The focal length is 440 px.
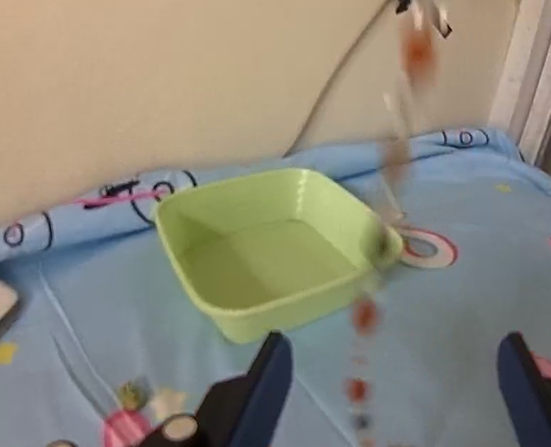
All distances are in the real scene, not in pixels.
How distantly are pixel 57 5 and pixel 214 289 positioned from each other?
0.281m

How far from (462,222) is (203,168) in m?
0.293

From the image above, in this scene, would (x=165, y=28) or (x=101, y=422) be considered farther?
(x=165, y=28)

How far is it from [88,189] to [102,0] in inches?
6.99

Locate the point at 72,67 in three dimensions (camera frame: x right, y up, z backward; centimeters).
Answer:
(-18.8, 13.5, -34.4)

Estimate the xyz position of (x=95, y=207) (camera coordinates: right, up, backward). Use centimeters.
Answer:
(-17.0, 1.6, -38.5)

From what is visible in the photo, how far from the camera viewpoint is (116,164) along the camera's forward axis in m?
0.415

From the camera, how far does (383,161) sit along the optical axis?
53.1cm

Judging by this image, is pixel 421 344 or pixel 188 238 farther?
pixel 188 238

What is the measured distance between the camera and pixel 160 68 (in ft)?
1.271

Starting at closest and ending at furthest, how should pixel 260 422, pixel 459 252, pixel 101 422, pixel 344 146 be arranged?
1. pixel 260 422
2. pixel 101 422
3. pixel 459 252
4. pixel 344 146

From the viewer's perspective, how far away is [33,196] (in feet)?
1.253

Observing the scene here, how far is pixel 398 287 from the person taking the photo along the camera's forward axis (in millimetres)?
369

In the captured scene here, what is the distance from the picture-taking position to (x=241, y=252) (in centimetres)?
40.6

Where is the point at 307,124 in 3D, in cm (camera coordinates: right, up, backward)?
(3.4, 11.5, -50.3)

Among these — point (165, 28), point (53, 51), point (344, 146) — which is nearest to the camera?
point (53, 51)

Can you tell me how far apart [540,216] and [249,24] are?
410mm

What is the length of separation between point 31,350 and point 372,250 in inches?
11.82

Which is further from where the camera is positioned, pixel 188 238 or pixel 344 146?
pixel 344 146

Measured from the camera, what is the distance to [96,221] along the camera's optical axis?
0.385m

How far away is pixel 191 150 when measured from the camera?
450 mm

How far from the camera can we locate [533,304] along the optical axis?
0.346 meters

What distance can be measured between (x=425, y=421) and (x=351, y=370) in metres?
0.065
